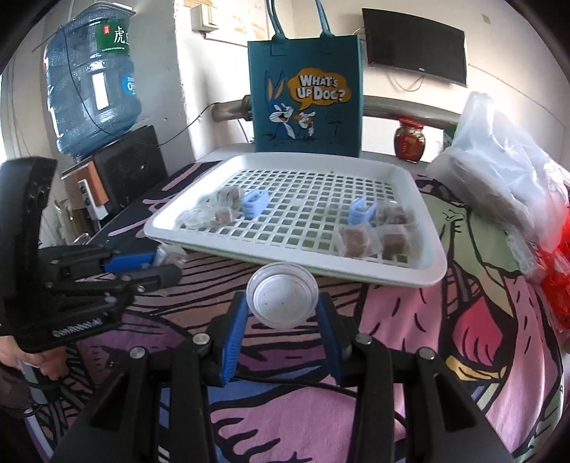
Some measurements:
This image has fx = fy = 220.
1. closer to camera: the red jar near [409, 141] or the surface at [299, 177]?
surface at [299, 177]
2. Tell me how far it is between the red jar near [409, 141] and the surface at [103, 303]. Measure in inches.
22.6
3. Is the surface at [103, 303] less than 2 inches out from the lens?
No
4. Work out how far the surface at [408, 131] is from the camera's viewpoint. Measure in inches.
15.8
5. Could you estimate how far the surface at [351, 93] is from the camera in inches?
14.3
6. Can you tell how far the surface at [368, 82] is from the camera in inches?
44.1
